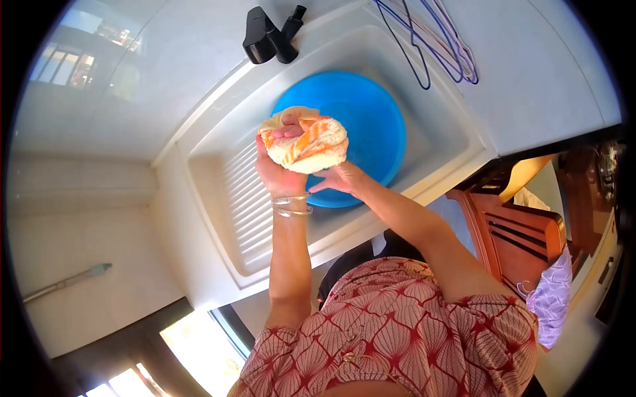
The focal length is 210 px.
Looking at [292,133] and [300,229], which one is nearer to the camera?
[292,133]

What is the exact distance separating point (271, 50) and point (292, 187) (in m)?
0.218

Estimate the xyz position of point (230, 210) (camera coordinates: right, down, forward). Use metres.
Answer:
(-0.264, 0.036, 0.571)

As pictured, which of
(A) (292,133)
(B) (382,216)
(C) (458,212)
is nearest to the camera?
(A) (292,133)

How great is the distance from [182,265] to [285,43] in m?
0.711

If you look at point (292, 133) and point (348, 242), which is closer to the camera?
point (292, 133)

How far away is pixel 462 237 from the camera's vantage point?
103.7cm

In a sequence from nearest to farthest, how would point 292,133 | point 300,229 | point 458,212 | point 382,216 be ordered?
point 292,133, point 300,229, point 382,216, point 458,212

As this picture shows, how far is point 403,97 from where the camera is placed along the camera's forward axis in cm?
53.0

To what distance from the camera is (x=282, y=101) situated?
56.0 cm

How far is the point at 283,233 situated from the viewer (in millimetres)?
305

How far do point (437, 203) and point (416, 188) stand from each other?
0.805 metres

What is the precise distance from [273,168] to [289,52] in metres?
0.339

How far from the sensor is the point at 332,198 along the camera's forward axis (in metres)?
0.495

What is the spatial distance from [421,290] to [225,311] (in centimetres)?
77.4

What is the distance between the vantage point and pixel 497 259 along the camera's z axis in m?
0.660

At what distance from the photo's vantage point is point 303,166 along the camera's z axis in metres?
0.254

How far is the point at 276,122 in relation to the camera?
0.965 ft

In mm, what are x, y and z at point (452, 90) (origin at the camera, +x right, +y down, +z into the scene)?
(321, -258, 360)

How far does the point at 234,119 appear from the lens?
52.4cm

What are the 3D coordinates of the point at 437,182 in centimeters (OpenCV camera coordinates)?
(25.7, -3.5, 38.9)

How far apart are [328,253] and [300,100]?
0.439m
